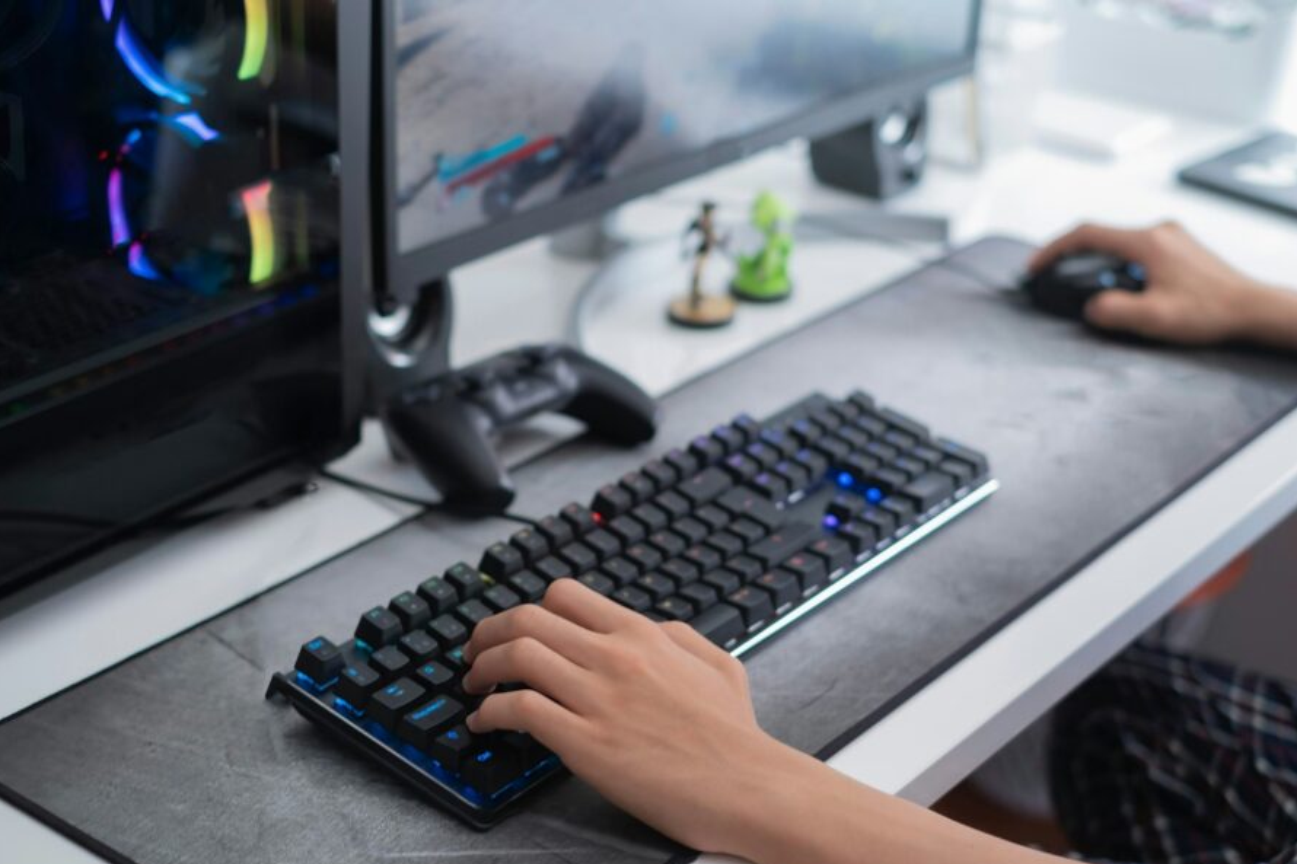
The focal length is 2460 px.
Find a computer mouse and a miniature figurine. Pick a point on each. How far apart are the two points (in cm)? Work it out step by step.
Computer mouse: pixel (1080, 283), depth ≈ 157.6 cm
Miniature figurine: pixel (697, 297), depth ≈ 156.8 cm
Gap across the image ≈ 24.6 cm
Depth gap = 157.6 − 156.8 = 0.8 cm
Straight-line distance = √(gap across the image² + depth gap²) = √(24.6² + 0.8²) = 24.6 cm
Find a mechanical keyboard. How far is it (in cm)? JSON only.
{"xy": [655, 560], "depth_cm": 126.2}
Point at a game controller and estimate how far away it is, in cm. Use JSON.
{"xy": [506, 401], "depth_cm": 137.7}
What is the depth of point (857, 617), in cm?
127.1
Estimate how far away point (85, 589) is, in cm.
127.5
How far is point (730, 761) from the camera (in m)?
1.134
